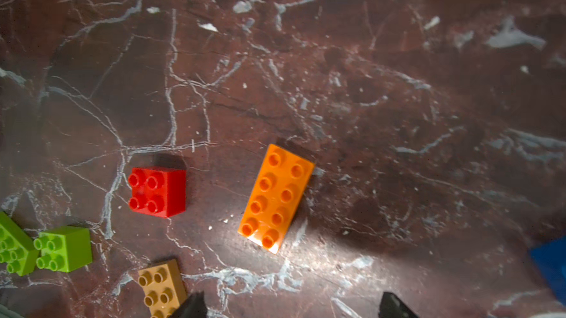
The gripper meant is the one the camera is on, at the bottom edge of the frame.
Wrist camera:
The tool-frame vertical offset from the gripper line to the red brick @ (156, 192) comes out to 1 cm up.
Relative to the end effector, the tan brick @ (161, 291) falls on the left.
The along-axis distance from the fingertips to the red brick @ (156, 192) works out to 7 cm.
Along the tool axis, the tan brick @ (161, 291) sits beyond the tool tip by 6 cm.
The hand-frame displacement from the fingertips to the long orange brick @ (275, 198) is 1 cm left, 1 cm up and 6 cm forward.
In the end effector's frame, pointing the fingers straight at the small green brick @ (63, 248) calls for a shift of 20 cm left and 4 cm down.
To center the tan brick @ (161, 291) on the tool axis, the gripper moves 11 cm left and 7 cm down.
